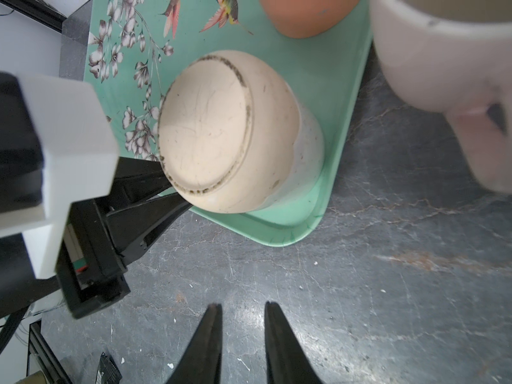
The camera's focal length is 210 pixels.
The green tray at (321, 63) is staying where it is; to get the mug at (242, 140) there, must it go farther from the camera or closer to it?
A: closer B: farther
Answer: B: farther
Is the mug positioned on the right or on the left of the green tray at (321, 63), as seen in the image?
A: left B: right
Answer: A: left
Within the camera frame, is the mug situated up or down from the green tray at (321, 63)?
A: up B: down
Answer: B: down
